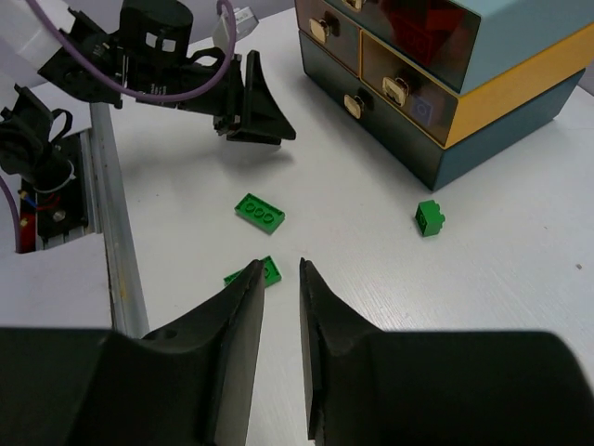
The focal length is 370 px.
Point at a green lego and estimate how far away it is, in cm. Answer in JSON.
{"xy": [430, 218], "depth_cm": 42.7}
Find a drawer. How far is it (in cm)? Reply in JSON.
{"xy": [320, 20], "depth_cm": 50.1}
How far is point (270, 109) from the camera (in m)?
0.482
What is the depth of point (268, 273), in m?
0.438
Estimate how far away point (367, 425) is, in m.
0.031
